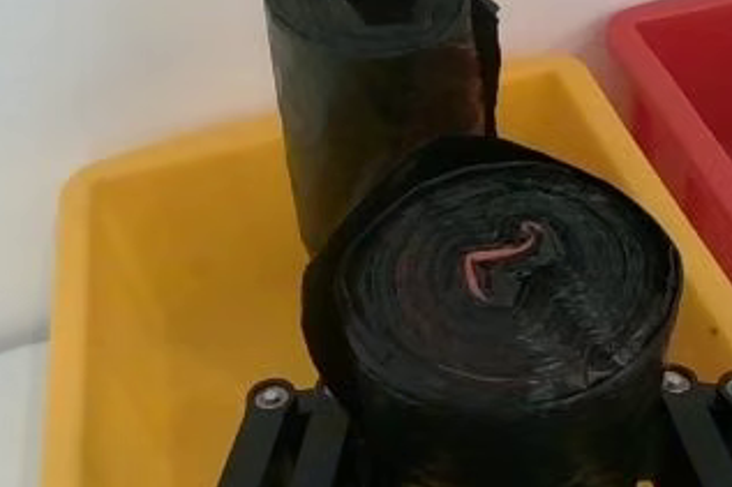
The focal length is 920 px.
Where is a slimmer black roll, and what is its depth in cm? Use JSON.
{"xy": [386, 58], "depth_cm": 17.5}
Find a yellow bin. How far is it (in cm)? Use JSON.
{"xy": [181, 250], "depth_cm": 32.8}
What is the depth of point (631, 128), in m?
0.364
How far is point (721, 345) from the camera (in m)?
0.233
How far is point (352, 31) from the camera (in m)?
0.178
